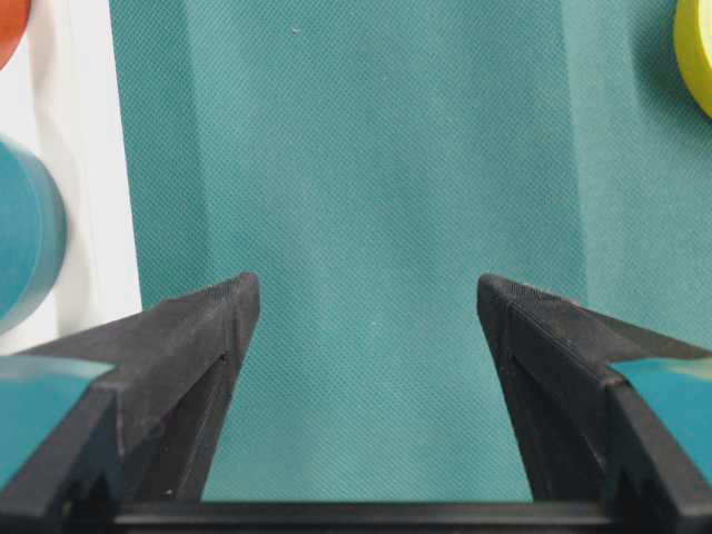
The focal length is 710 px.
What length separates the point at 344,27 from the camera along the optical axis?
0.229 m

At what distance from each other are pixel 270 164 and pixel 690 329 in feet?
0.476

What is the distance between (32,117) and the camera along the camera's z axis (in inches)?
8.97

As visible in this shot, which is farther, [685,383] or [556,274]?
[556,274]

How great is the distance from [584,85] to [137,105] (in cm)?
14.5

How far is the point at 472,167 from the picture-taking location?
0.228 metres

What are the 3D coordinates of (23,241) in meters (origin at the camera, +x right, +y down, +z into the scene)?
(-0.094, -0.006, 0.207)

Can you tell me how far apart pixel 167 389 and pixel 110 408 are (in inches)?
0.79

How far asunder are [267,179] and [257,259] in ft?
0.086

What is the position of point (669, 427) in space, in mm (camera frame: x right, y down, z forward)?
(40, 21, 88)

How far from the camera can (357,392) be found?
0.229m

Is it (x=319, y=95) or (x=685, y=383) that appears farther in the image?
(x=319, y=95)

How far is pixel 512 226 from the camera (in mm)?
228

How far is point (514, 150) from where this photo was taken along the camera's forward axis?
228mm

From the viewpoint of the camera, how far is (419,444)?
228 mm

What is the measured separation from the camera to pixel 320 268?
0.752 feet

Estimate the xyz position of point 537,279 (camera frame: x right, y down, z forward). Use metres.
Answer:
(0.062, 0.006, 0.228)

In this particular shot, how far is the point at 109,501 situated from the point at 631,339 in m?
0.081

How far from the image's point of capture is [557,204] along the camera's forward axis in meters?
0.227
